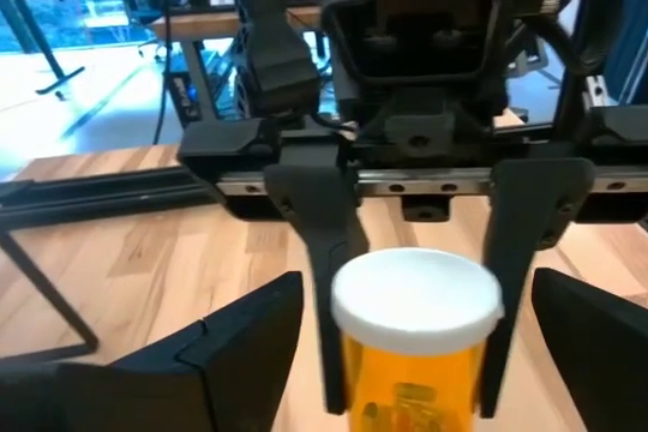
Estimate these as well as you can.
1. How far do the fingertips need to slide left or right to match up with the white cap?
For the fingers to line up with the white cap, the hand should shift 1 millimetre left.
